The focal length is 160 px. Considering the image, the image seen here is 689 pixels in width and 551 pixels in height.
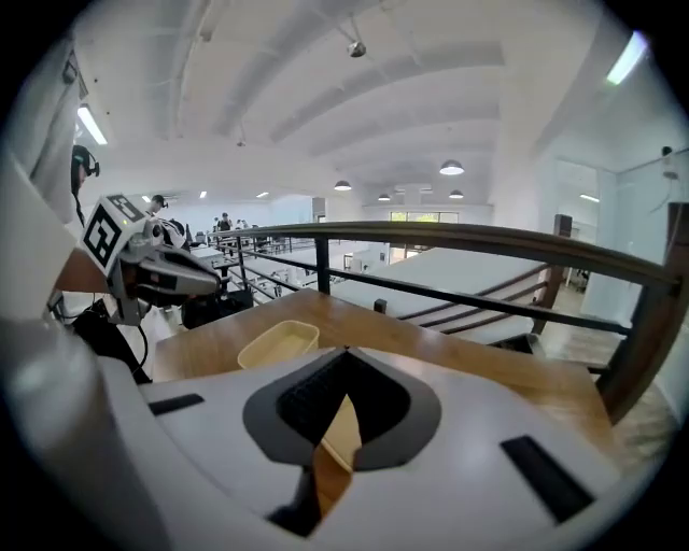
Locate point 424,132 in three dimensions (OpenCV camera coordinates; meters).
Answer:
(2.168, -3.845, 3.440)

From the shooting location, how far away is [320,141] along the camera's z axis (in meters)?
4.296

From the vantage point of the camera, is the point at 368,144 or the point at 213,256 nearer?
the point at 213,256

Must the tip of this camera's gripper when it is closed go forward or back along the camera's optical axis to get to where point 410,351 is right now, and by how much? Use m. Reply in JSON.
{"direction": "forward", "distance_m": 0.238}

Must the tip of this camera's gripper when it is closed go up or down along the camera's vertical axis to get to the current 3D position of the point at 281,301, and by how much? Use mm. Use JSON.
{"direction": "down", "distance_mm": 64}

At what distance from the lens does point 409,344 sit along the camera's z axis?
36.7cm

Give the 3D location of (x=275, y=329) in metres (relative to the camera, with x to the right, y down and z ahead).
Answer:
(-0.173, 0.142, 0.363)

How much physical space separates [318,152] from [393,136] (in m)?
2.548

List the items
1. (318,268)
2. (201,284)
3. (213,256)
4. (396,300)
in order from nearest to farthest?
(201,284), (318,268), (213,256), (396,300)

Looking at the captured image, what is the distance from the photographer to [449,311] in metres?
1.901

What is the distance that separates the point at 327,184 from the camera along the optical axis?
226.95 inches

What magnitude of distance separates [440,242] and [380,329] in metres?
0.331

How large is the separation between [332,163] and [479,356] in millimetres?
6819

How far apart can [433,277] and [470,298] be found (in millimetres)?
1670

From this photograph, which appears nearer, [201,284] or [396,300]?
[201,284]

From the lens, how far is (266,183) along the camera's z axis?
184.95 inches

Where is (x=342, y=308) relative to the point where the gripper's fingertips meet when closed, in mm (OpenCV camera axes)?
(-6, 75, 445)

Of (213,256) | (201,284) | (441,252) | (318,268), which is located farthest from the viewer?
(441,252)

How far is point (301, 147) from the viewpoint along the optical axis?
4.562m

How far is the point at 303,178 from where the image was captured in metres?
5.229

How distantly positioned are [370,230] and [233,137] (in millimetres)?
5850

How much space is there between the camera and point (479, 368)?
0.263 metres

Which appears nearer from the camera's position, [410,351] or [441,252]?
[410,351]

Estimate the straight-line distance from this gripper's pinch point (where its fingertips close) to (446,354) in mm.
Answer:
352

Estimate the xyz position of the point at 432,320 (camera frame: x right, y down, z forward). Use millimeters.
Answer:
(1180, 675, 2040)

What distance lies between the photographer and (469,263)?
171.2 centimetres

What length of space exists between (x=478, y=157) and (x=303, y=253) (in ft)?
22.449
